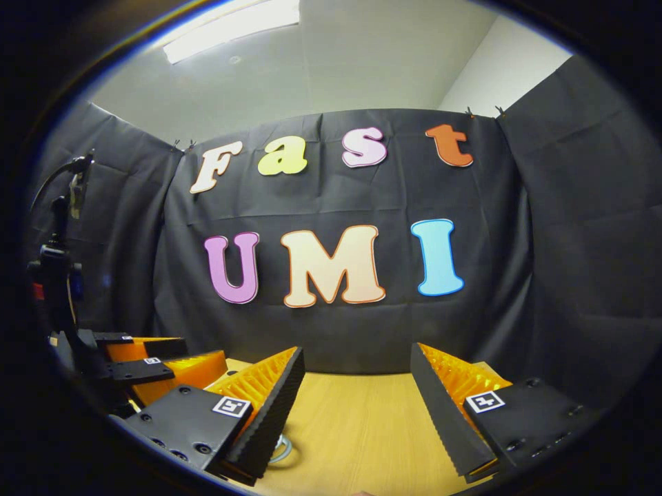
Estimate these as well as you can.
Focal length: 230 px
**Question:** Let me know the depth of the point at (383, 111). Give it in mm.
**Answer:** ~921 mm.

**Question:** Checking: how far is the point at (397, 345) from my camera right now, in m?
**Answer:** ~0.688 m.

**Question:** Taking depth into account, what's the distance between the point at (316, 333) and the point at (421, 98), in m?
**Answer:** ~2.815 m.

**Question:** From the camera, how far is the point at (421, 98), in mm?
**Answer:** ~1857 mm.

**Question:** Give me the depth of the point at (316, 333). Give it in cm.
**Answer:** ~75.0 cm.

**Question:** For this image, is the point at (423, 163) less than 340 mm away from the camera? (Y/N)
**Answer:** N.

